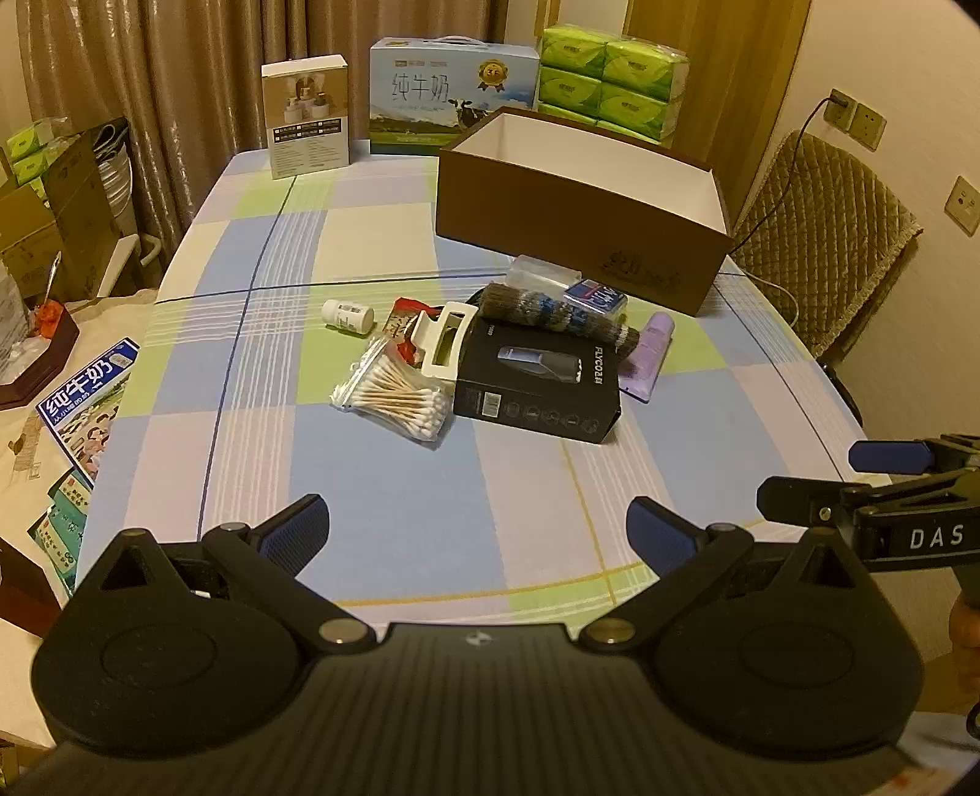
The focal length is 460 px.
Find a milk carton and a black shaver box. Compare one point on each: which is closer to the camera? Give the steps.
Milk carton: at (454, 92), depth ≈ 62.9 cm
Black shaver box: at (538, 382), depth ≈ 35.0 cm
Depths: 35.0 < 62.9
Closer: black shaver box
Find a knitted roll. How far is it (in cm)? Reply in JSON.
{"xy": [550, 312], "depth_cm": 37.3}
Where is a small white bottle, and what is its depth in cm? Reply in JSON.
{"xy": [347, 316], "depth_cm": 41.6}
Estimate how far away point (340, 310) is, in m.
0.418
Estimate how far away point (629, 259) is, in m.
0.482
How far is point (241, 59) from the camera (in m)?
1.068
